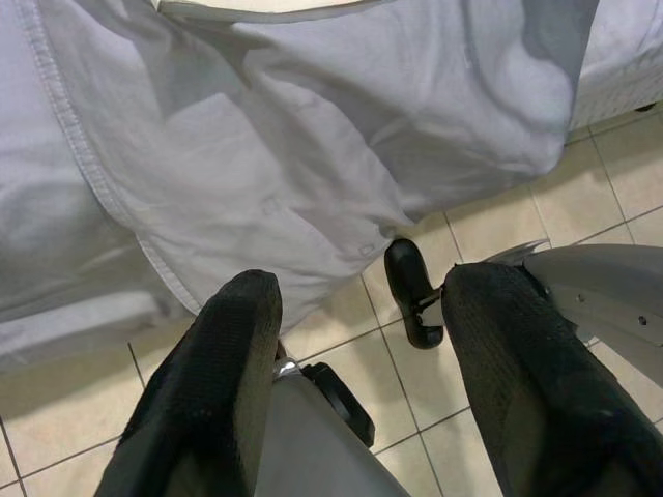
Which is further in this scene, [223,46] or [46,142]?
[46,142]

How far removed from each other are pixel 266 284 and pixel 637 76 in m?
0.46

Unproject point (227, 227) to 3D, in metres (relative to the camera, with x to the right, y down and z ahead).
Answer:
(-0.055, -0.010, 0.213)

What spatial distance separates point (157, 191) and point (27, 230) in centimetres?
7.9

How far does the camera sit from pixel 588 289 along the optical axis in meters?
0.31

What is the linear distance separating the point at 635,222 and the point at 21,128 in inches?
40.75

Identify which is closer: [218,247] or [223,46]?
[223,46]

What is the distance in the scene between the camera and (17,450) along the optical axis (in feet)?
1.90

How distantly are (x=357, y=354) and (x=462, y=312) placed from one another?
0.63 m

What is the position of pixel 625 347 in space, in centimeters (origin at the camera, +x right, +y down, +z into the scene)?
(21.1, 7.3, 30.1)

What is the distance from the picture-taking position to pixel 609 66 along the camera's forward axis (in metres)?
0.34

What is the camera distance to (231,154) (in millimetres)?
187

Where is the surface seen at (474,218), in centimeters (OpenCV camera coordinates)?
(25.5, -5.2, 76.5)

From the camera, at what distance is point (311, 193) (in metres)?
0.21

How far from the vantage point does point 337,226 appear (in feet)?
0.75

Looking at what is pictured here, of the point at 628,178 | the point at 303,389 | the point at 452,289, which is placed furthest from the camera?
the point at 628,178

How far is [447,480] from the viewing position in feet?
2.40

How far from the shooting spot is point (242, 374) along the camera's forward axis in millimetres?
64

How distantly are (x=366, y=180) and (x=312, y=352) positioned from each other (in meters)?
0.52

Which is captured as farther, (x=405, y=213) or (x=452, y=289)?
(x=405, y=213)

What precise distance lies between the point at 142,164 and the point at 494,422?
0.17 meters

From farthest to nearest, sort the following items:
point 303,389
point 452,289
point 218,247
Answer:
point 303,389, point 218,247, point 452,289

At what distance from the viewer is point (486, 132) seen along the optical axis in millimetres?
194
